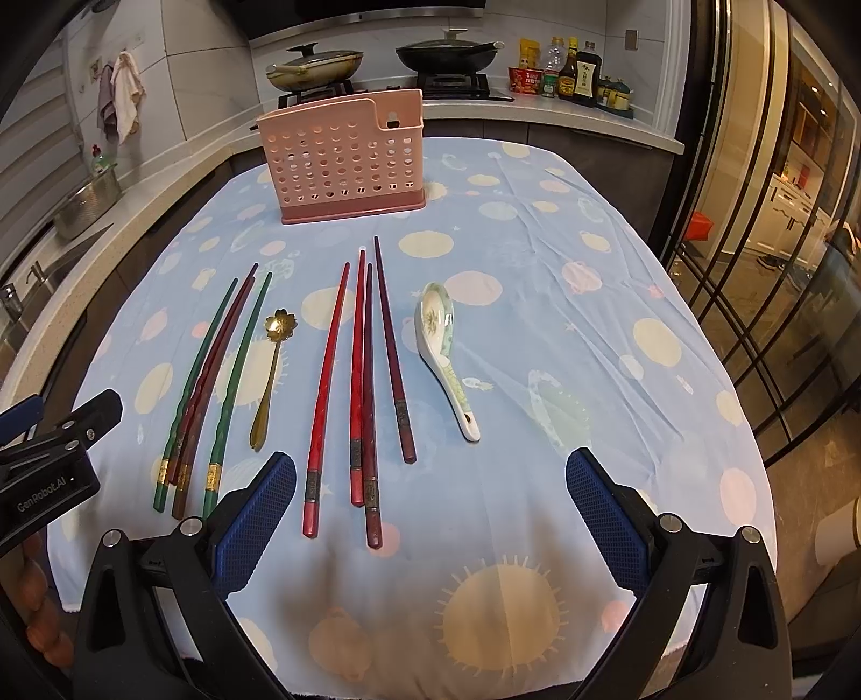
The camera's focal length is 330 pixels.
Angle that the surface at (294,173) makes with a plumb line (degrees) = 1°
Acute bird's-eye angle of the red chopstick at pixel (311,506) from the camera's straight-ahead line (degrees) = 7°
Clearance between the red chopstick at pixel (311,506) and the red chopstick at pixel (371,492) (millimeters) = 13 mm
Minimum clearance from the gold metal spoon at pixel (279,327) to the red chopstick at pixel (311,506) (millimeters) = 34 mm
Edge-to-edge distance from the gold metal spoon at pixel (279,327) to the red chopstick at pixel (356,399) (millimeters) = 50 mm
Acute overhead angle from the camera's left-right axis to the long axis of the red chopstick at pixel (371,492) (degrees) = 86°
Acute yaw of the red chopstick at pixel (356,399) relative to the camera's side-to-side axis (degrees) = 84°
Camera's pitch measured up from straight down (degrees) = 39°
